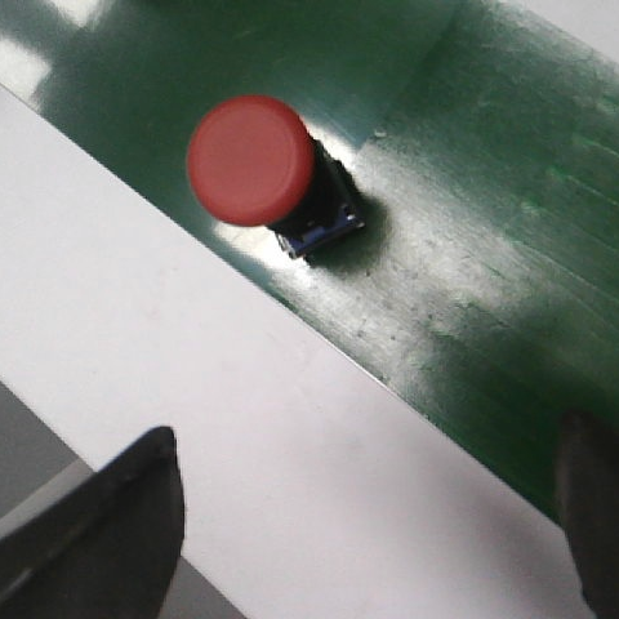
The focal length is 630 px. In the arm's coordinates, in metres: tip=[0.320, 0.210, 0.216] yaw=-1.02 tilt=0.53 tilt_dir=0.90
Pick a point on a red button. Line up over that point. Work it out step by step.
Red button: pixel (253, 147)
Going straight down, the gripper lands at: (435, 423)
Gap right in the picture ≈ -0.030 m
Gap up in the picture ≈ 0.073 m
Picture right, in the arm's axes = (cos(yaw), sin(yaw)) = (cos(-1.02), sin(-1.02)) = (0.523, -0.852)
Picture up, in the arm's axes = (-sin(yaw), cos(yaw)) = (0.852, 0.523)
Move = gap right * picture right + gap up * picture up = -0.030 * (0.523, -0.852) + 0.073 * (0.852, 0.523) = (0.047, 0.064) m
Target = tip + move = (0.320, 0.210) + (0.047, 0.064) = (0.367, 0.274) m
Length of the move = sqrt(0.047^2 + 0.064^2) = 0.079 m
Lined up before the move (within 0.02 m)? 0.079 >= 0.02, so no
